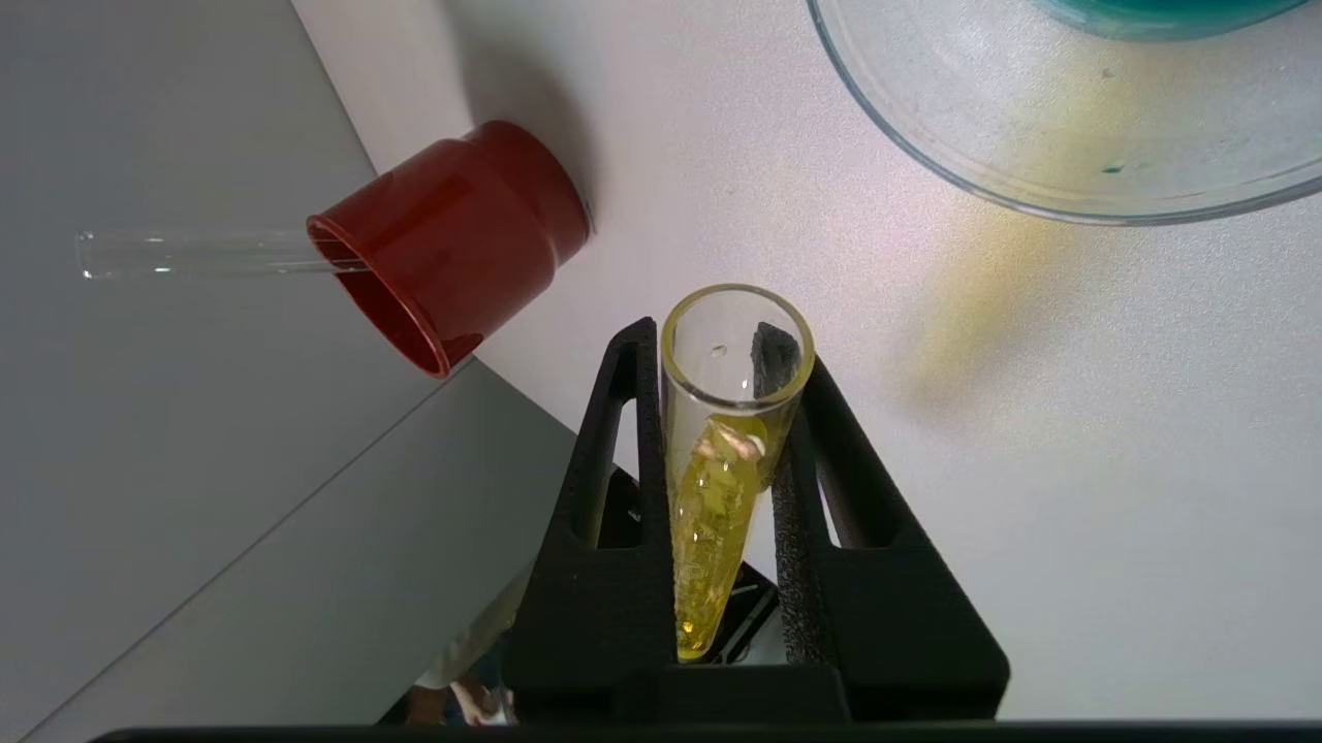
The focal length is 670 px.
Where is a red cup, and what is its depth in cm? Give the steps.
Location: (466, 225)
Endpoints: (405, 161), (514, 313)
Size in pixels = √((514 - 405)² + (313 - 161)²) = 187 px
Actual size ≈ 7.4 cm
Distance from the camera = focal length × actual size / size in pixels = 670 × 7.4 / 187 = 26.5 cm
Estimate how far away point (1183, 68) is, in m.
0.112
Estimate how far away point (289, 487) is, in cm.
52.9
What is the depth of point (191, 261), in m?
0.238
